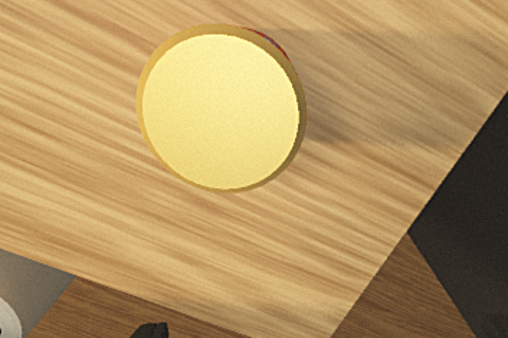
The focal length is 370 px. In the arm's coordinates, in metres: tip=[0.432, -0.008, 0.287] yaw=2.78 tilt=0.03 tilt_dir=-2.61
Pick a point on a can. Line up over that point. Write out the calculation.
Can: pixel (222, 108)
Where the gripper would land: (294, 139)
Offset right in the picture ≈ -0.036 m
Offset up in the picture ≈ 0.044 m
Picture right, in the arm's axes = (cos(yaw), sin(yaw)) = (cos(2.78), sin(2.78)) = (-0.935, 0.354)
Picture up, in the arm's axes = (-sin(yaw), cos(yaw)) = (-0.354, -0.935)
Move = offset right × picture right + offset up × picture up = -0.036 × (-0.935, 0.354) + 0.044 × (-0.354, -0.935) = (0.018, -0.054) m
New position = tip + move = (0.432, -0.008) + (0.018, -0.054) = (0.450, -0.062) m
Distance to move = √(0.018² + (-0.054)²) = 0.057 m
Lined up before the move (within 0.02 m)? 0.057 ≥ 0.02, so no
